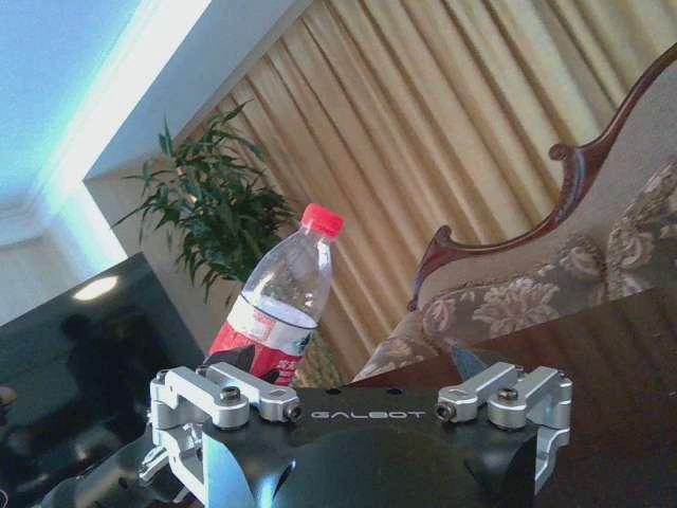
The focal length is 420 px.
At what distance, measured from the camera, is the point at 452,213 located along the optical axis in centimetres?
232.7

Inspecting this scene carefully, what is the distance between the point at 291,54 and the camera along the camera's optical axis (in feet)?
8.212

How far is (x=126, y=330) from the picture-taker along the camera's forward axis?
236.8cm

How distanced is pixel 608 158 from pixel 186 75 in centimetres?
204.0

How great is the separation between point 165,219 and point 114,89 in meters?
0.745

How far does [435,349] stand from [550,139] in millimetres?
1166

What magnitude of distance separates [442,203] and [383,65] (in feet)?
2.722

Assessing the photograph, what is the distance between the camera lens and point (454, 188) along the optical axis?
7.482ft

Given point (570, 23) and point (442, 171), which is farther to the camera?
point (442, 171)

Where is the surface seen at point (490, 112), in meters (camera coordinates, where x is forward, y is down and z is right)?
(2.078, -0.730, 0.788)

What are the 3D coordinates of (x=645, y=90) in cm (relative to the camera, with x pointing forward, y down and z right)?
(137.7, -56.0, 104.5)

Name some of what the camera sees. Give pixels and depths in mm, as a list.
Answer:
- bottle [277, 302]: 307 mm

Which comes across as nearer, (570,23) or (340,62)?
(570,23)

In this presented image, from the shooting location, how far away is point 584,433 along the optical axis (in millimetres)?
384

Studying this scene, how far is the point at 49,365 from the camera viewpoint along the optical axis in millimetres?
2217

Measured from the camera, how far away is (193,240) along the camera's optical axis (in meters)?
2.246

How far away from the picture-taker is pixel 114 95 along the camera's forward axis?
222.0 cm
